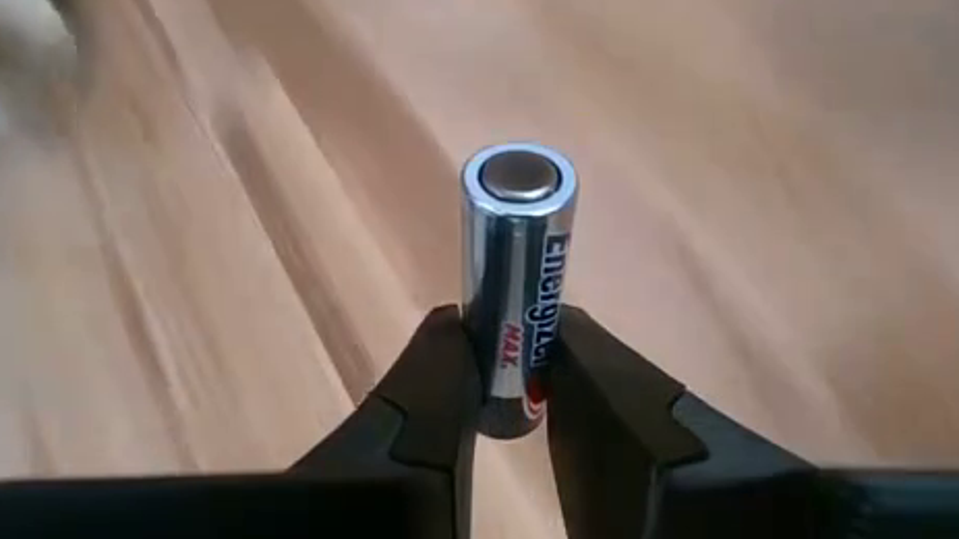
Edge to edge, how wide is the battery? 1.3 centimeters
